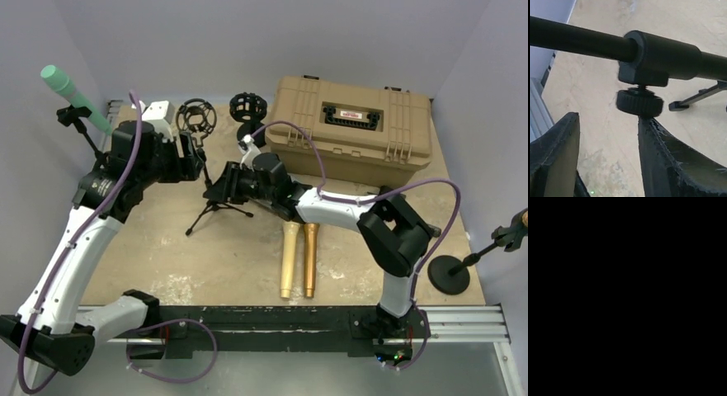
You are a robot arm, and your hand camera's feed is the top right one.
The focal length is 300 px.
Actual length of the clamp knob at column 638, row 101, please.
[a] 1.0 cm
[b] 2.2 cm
[b] 2.2 cm

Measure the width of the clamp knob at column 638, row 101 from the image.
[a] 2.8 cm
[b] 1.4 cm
[b] 1.4 cm

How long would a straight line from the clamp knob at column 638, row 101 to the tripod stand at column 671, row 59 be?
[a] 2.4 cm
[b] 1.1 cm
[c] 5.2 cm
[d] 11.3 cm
[a] 2.4 cm

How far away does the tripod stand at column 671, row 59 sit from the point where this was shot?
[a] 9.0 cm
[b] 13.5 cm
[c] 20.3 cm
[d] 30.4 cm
[b] 13.5 cm

